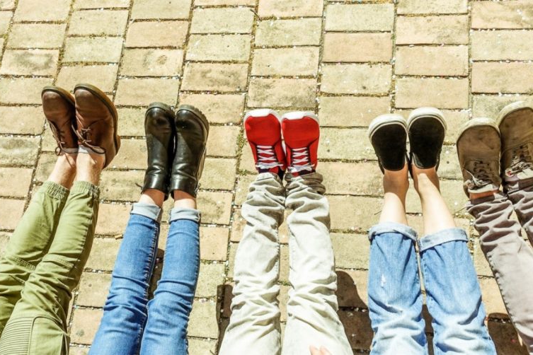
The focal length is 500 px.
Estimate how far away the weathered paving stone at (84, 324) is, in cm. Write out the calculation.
Opposite edges: (86, 308), (86, 344)
True size ≈ 21.0 cm
Apparent size = 344 − 308 = 36 px
Depth = focal length × true size / apparent size = 500 × 21.0 / 36 = 291.7 cm
